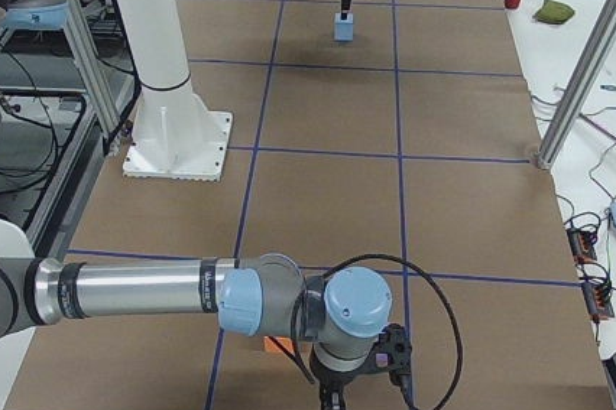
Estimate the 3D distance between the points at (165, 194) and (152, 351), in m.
0.456
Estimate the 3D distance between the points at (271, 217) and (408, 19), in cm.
102.9
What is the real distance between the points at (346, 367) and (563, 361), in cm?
64.1
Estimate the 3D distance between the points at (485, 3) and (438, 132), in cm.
77.1
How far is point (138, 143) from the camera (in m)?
1.457
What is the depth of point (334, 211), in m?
1.345
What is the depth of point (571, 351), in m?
1.119
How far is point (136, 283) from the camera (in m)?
0.720
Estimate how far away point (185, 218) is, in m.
1.326
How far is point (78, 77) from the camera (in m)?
1.286
